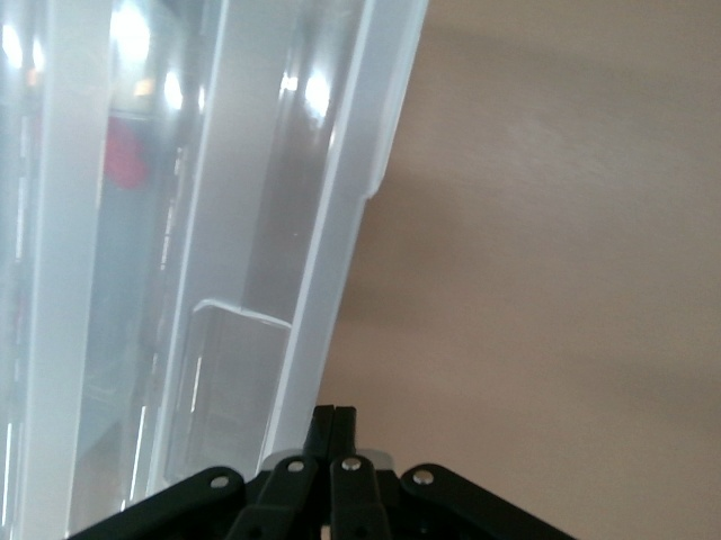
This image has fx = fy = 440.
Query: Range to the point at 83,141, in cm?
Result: 21.1
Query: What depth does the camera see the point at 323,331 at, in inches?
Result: 6.8
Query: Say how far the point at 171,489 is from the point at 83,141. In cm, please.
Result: 18.1
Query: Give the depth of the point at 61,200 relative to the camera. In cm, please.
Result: 21.5
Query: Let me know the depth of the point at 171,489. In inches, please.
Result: 4.2
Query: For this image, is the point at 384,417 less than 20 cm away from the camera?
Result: no
